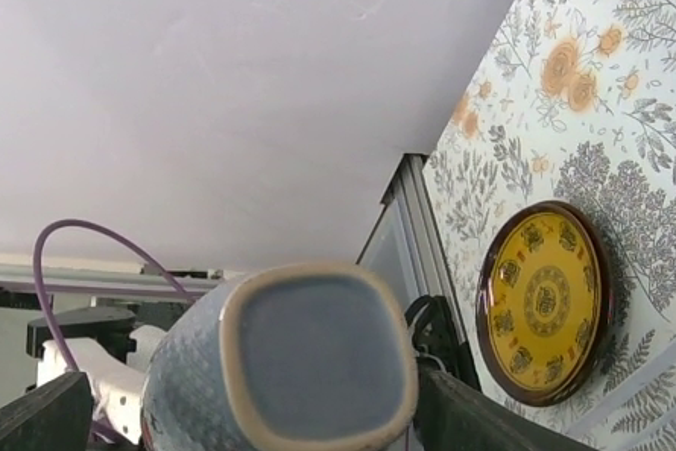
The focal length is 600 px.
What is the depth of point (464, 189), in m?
0.627
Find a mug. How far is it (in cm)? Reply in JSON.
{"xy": [281, 383], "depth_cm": 12.8}
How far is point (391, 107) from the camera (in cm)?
70.3
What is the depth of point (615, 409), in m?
0.400
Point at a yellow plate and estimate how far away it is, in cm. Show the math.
Location: (544, 302)
Endpoints: (544, 202), (544, 406)
Span in the image = 406 - 202 = 204 px
Actual span ≈ 15.4 cm
Distance from the camera = focal length * actual span / span in the image = 600 * 15.4 / 204 = 45.3 cm
